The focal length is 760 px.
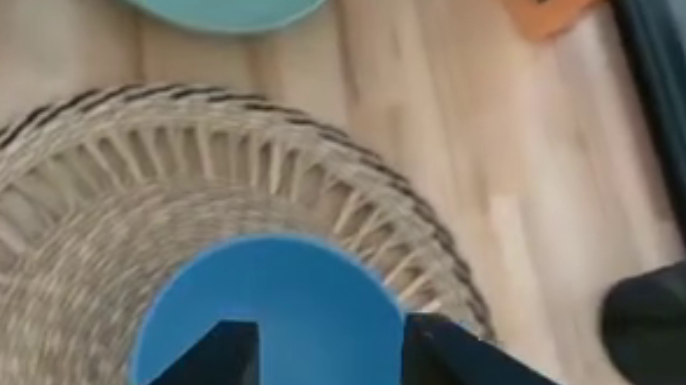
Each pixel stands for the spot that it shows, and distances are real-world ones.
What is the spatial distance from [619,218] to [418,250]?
0.176 meters

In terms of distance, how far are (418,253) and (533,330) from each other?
96mm

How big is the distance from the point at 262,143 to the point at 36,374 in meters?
0.198

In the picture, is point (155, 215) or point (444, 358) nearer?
point (444, 358)

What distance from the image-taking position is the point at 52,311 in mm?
401

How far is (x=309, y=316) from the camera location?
1.349 feet

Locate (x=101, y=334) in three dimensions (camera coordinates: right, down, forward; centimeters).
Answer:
(-13.5, 7.9, 40.6)

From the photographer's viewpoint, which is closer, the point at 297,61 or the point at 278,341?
the point at 278,341

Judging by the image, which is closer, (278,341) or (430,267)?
(278,341)

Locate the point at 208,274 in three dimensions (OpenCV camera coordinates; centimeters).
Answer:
(-7.1, 4.3, 38.6)

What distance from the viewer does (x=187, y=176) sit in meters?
0.459

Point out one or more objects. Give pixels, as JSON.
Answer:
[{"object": "bowl", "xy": [274, 362]}]

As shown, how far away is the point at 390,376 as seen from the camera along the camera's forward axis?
41.5 centimetres

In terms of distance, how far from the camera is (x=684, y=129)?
61.2 centimetres

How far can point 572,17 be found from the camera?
573mm

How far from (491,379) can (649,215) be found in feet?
1.807

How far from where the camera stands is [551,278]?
21.11 inches

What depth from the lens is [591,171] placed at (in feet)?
1.916
